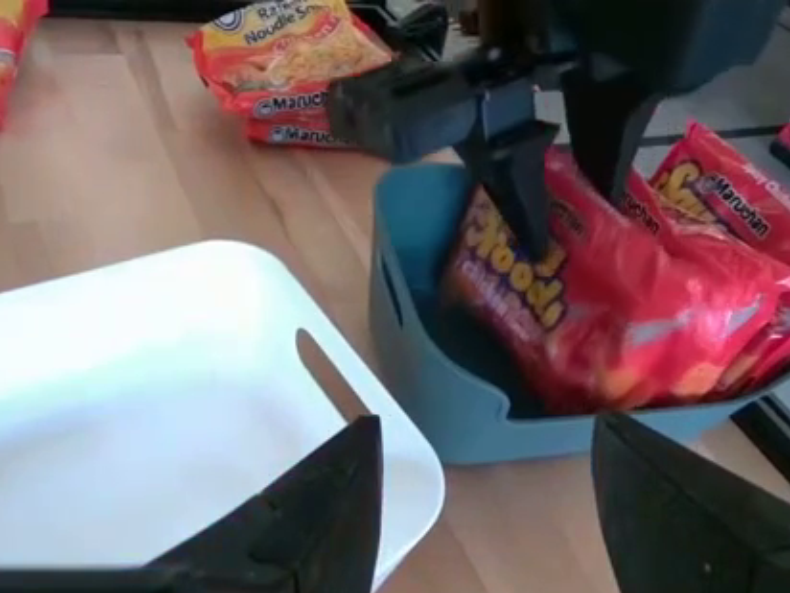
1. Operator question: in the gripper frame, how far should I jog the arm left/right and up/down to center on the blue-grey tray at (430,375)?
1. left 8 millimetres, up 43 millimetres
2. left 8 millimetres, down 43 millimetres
2.
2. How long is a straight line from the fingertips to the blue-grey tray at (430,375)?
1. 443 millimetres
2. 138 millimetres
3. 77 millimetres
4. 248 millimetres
2.
